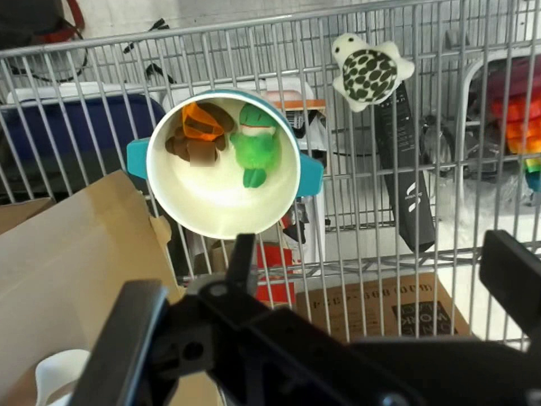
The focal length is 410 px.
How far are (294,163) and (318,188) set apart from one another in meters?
0.028

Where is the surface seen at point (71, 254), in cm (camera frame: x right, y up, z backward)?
(-15.9, -4.1, -34.2)

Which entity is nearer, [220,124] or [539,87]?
[220,124]

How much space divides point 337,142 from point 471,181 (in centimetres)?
32.3

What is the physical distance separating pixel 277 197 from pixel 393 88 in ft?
0.434

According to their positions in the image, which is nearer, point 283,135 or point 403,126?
point 283,135

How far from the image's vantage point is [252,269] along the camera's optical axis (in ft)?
0.434

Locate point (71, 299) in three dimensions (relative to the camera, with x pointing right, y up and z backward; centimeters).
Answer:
(-15.8, -7.7, -34.0)

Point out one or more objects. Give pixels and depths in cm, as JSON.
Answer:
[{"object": "white pot", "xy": [222, 197], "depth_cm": 38.8}, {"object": "small green lumpy toy", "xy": [254, 148], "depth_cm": 34.8}, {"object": "spotted turtle toy", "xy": [368, 74], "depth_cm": 32.7}]

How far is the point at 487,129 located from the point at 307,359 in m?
0.879

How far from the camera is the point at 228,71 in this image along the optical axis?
3.293 feet

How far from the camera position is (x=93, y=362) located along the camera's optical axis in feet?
0.306

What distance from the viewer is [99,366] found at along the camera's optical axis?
91mm

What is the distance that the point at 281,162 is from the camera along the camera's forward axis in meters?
0.359

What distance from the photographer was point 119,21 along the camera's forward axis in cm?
102.4

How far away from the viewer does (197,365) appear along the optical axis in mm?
116

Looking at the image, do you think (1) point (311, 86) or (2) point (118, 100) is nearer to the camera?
(2) point (118, 100)

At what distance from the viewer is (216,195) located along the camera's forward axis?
389 millimetres
